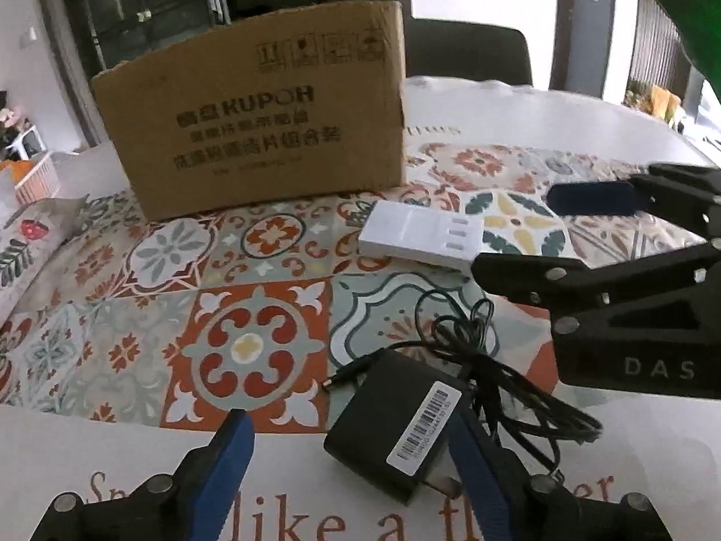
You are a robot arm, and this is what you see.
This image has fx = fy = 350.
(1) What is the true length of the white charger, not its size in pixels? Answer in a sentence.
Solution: End to end, the white charger spans about 7.4 cm.
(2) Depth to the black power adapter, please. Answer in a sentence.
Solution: From where the picture was taken, the black power adapter is about 12.6 cm away.
